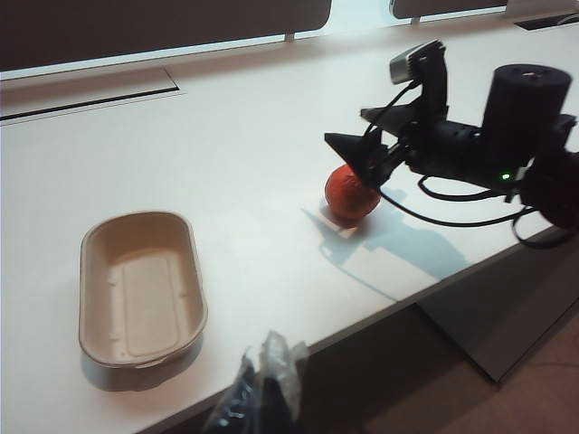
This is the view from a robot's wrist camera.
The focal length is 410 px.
For this image, determine the depth of the oblong lunchbox. (Unit: millimeters) Tell me briefly. -> That's 458 mm.
Where in the image do you see an orange, and how far from the camera (in millimeters)? -> x=351, y=196, 527 mm
Depth reading at the surface at x=296, y=317, in millimeters? Tell me briefly. -> I'd estimate 453 mm.
